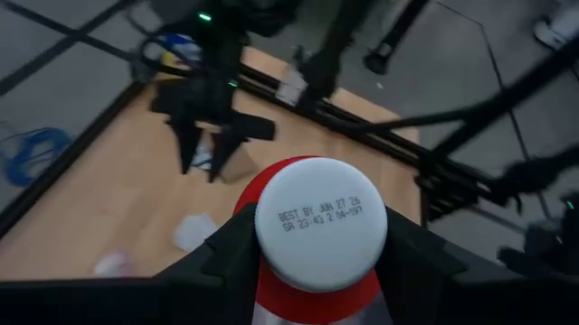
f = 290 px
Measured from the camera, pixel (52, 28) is 1.749m away.
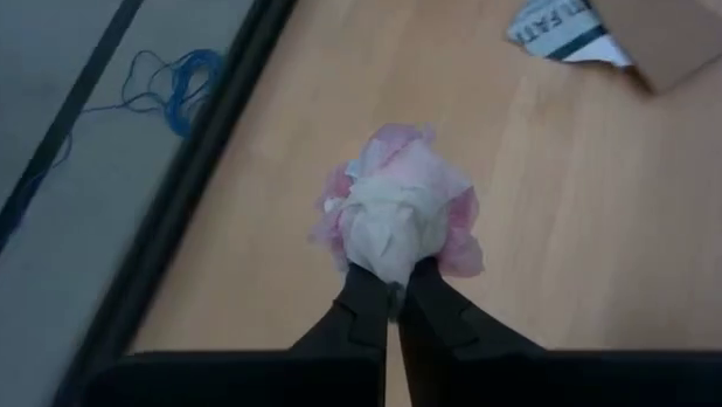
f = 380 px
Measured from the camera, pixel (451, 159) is 0.242m away.
